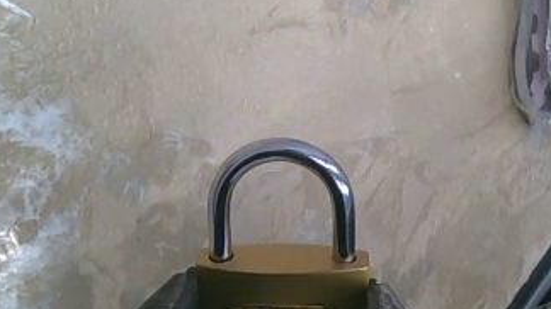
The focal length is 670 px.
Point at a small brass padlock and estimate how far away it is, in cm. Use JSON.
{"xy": [283, 306], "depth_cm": 14.1}
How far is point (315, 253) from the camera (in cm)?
14.4
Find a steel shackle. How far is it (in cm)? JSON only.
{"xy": [279, 150], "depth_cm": 14.0}
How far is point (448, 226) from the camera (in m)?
0.380
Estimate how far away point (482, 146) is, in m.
0.405
